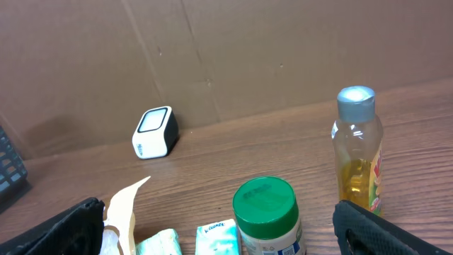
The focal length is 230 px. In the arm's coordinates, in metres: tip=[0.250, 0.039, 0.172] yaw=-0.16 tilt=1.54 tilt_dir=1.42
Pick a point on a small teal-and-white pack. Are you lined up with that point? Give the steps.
Small teal-and-white pack: at (219, 239)
Where the gripper would land if lowered straight down: below the image
Error right in the image ≈ -0.053 m
Error up in the image ≈ 0.118 m
Image right, in the arm's axes = (cos(yaw), sin(yaw)) = (cos(-0.16), sin(-0.16)) = (0.987, -0.159)
Image up, in the arm's axes = (-sin(yaw), cos(yaw)) = (0.159, 0.987)
Move = error right × image right + error up × image up = -0.053 × (0.987, -0.159) + 0.118 × (0.159, 0.987) = (-0.034, 0.125) m
New position = tip + move = (0.250, 0.039) + (-0.034, 0.125) = (0.216, 0.164) m
Length of the move = √((-0.034)² + 0.125²) = 0.130 m
Lined up (within 0.02 m)? 0.130 ≥ 0.02, so no
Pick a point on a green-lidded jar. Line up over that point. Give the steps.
Green-lidded jar: at (265, 212)
Where the gripper would land if lowered straight down: below the image
Error right in the image ≈ 0.011 m
Error up in the image ≈ 0.091 m
Image right, in the arm's axes = (cos(yaw), sin(yaw)) = (cos(-0.16), sin(-0.16)) = (0.987, -0.159)
Image up, in the arm's axes = (-sin(yaw), cos(yaw)) = (0.159, 0.987)
Move = error right × image right + error up × image up = 0.011 × (0.987, -0.159) + 0.091 × (0.159, 0.987) = (0.025, 0.088) m
New position = tip + move = (0.250, 0.039) + (0.025, 0.088) = (0.275, 0.127) m
Length of the move = √(0.025² + 0.088²) = 0.091 m
Lined up before the move (within 0.02 m)? 0.091 ≥ 0.02, so no
